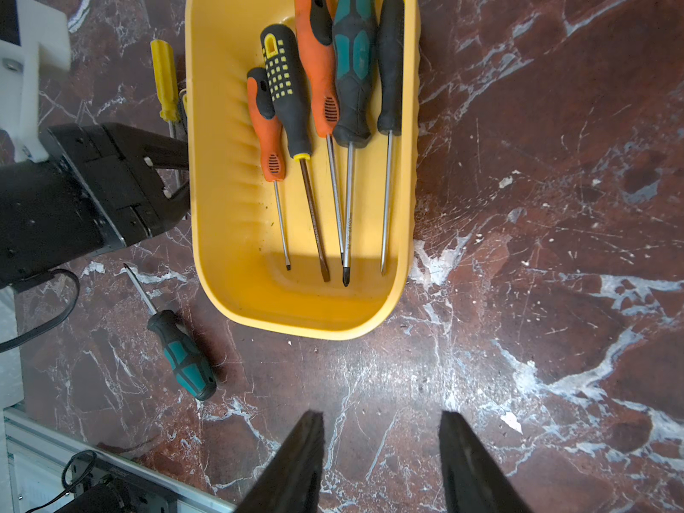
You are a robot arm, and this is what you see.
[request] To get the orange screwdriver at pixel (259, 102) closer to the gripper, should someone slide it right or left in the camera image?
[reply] right
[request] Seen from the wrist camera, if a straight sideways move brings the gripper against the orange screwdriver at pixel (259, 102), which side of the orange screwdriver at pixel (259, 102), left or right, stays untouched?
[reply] left
